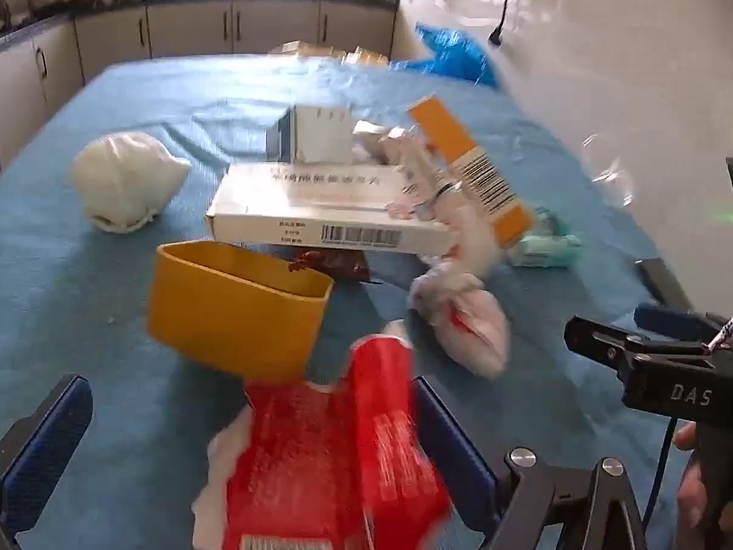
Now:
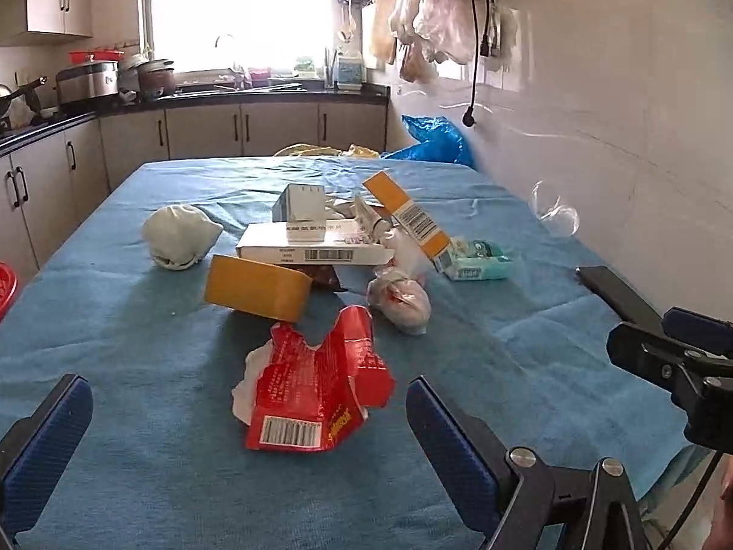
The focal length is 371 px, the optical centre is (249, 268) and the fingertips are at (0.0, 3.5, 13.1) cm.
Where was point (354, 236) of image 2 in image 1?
[400, 203]
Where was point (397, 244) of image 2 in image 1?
[464, 221]
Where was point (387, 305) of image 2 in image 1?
[446, 330]
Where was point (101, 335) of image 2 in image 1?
[11, 363]
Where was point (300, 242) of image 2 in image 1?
[313, 208]
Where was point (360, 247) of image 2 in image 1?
[412, 226]
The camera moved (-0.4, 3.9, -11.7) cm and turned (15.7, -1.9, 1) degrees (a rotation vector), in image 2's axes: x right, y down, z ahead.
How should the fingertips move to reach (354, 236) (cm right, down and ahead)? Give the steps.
In image 1: (400, 203)
Lens distortion: small
Corrected for the turn = (400, 203) rotated by (-15.7, 1.9, -1) degrees = (413, 303)
Parallax in y = 303 - 236 = 67 px
Pixels from centre = 303 - 268 = 35 px
Depth = (focal length * move down - pixels from centre * move ahead) / parallax = (371 * 3.9 - 35 * (-11.7)) / 67 = (1446.9 - (-409.5)) / 67 = 1856.4 / 67 = 27.7 cm
Right of the camera ~ 8.1 cm
Down from the camera ~ -2.5 cm
Offset = (right, down, depth) - fingertips = (8.1, -2.5, 27.7) - (0.0, 3.5, 13.1) = (8.1, -6.0, 14.6) cm
Is that point where the fingertips would close? no
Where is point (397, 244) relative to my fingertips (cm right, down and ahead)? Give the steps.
In image 1: (464, 221)
Lens distortion: too large to triangulate
Depth ~ 27.6 cm
Right of the camera ~ 11.7 cm
Down from the camera ~ -1.9 cm
Offset = (right, down, depth) - fingertips = (11.7, -1.9, 27.6) - (0.0, 3.5, 13.1) = (11.7, -5.4, 14.5) cm
Is that point where the fingertips would close? no
